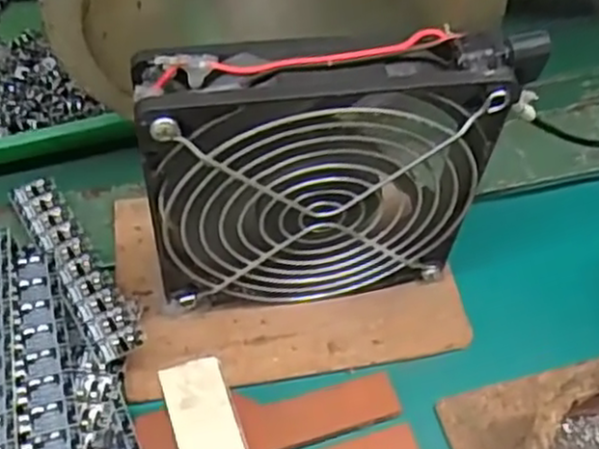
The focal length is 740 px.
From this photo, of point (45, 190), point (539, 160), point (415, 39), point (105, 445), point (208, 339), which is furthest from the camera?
point (539, 160)

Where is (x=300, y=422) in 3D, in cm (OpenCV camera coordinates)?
(0.0, 7.6, 28.2)

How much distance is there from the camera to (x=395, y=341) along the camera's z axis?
0.309 metres

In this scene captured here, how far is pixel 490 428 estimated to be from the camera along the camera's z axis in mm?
286

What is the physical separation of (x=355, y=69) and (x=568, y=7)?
0.977 ft

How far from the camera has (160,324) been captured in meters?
0.306

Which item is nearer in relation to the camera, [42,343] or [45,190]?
[42,343]

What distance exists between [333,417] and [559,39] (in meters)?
0.293

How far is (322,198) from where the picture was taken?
10.32 inches

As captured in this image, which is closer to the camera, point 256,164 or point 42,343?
point 256,164

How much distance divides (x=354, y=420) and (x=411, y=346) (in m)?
0.043

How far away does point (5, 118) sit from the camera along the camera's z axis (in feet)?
1.203

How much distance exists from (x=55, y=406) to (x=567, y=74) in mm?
335

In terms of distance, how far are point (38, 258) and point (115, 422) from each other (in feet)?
0.256

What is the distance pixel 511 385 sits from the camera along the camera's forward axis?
29.6 centimetres

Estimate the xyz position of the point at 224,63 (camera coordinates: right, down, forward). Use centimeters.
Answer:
(-2.3, -5.0, 22.7)

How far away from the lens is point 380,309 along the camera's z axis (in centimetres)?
31.6

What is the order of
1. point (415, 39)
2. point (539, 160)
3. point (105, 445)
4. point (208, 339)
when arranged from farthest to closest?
point (539, 160) → point (208, 339) → point (105, 445) → point (415, 39)

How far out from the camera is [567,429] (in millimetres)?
286

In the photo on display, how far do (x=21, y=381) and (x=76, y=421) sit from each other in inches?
1.03

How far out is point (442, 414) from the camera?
289 millimetres

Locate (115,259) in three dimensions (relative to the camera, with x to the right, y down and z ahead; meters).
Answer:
(-0.080, 0.015, 0.322)

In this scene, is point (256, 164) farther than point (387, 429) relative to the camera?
No
